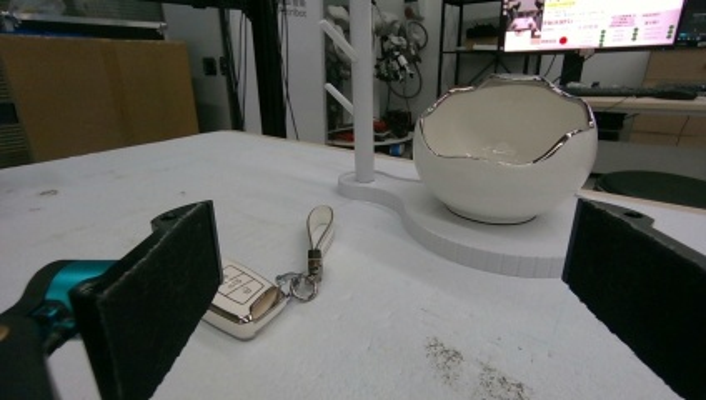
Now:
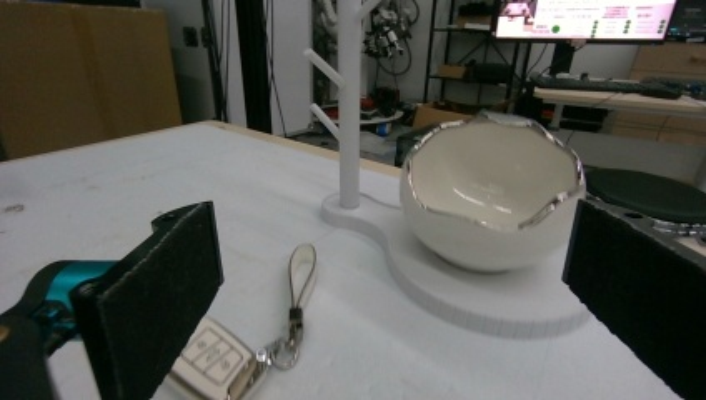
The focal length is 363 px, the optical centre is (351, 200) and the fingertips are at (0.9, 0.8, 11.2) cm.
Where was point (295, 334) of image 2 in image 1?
[315, 272]
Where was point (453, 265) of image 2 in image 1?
[470, 220]
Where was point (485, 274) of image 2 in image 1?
[501, 225]
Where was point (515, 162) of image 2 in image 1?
[525, 119]
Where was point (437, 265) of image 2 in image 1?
[453, 220]
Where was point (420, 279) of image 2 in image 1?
[437, 229]
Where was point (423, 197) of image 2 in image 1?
[435, 147]
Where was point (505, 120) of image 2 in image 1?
[512, 77]
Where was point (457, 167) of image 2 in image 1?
[468, 129]
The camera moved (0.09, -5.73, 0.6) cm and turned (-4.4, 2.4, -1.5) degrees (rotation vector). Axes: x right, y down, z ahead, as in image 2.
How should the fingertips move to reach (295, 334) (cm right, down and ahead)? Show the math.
Match in image 1: (315, 272)
Lens distortion: small
With the camera's turn undone = (315, 272) rotated by (4.4, -2.4, 1.5) degrees = (299, 243)
Parallax in y = 243 - 334 = -91 px
Pixels from centre = 243 - 200 = 43 px
Depth = (focal length * move down - pixels from centre * move ahead) / parallax = (363 * (-5.73) - 43 * 0.6) / (-91) = (-2079.99 - 25.8) / (-91) = -2105.79 / (-91) = 23.1 cm
Right of the camera = (x - centre x) * depth / focal length = (295 - 351) * 23.1 / 363 = -3.6 cm
Down from the camera = (y - centre y) * depth / focal length = (334 - 200) * 23.1 / 363 = 8.5 cm
From the fingertips = (right, down, depth) - fingertips = (-3.6, 8.5, 23.1) - (0.9, 0.8, 11.2) = (-4.5, 7.7, 11.9) cm
If I closed now, would that point be between the fingertips? no
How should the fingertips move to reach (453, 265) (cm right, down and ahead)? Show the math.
Match in image 1: (470, 220)
Lens distortion: small
With the camera's turn undone = (470, 220) rotated by (4.4, -2.4, 1.5) degrees = (453, 195)
Parallax in y = 195 - 265 = -70 px
Pixels from centre = 195 - 200 = -5 px
Depth = (focal length * move down - pixels from centre * move ahead) / parallax = (363 * (-5.73) - (-5) * 0.6) / (-70) = (-2079.99 - (-3)) / (-70) = -2076.99 / (-70) = 29.7 cm
Right of the camera = (x - centre x) * depth / focal length = (453 - 351) * 29.7 / 363 = 8.3 cm
Down from the camera = (y - centre y) * depth / focal length = (265 - 200) * 29.7 / 363 = 5.3 cm
From the fingertips = (right, down, depth) - fingertips = (8.3, 5.3, 29.7) - (0.9, 0.8, 11.2) = (7.4, 4.5, 18.5) cm
If I closed now, would that point be between the fingertips? no
